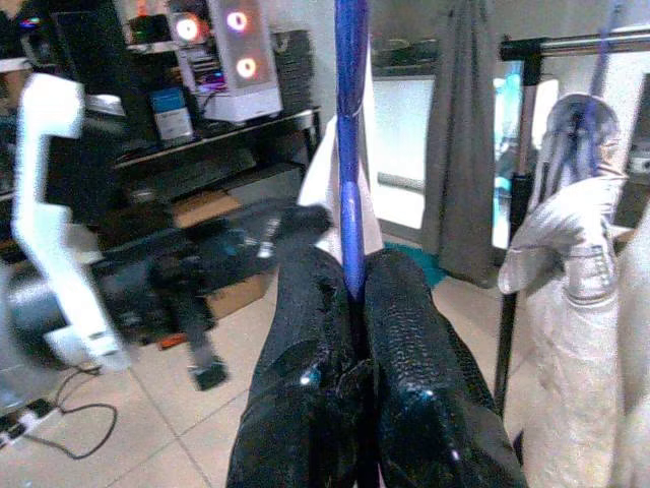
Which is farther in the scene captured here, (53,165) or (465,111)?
(465,111)

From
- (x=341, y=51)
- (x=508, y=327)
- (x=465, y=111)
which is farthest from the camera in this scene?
(x=465, y=111)

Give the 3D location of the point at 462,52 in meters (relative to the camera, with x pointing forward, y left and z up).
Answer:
(1.113, -0.372, 0.508)

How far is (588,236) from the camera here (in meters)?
0.397

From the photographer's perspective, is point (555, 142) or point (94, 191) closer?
point (94, 191)

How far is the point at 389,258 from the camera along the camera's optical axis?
0.283ft

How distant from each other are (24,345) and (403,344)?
16.7 centimetres

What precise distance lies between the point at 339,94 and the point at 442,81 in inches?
47.83

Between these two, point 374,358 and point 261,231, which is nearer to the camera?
point 374,358

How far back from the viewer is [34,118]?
131 millimetres

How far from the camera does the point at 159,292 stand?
0.567 ft

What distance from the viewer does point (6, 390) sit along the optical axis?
0.165m

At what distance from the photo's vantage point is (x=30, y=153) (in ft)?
0.437

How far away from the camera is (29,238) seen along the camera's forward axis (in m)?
0.145

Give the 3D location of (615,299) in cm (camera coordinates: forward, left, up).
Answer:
(40.6, -28.8, -6.1)

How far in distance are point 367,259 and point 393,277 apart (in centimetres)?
1.3

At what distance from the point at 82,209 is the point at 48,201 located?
0.041 feet

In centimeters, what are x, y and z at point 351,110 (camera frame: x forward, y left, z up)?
(8.6, -0.5, 2.7)

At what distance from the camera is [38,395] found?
0.177 m

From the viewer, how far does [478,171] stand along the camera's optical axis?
1.208 meters

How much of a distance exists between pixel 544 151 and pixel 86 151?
59.7 cm

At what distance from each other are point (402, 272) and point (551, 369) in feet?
1.552

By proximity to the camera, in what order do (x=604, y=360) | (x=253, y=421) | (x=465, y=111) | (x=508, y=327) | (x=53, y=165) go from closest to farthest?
(x=253, y=421) → (x=53, y=165) → (x=604, y=360) → (x=508, y=327) → (x=465, y=111)
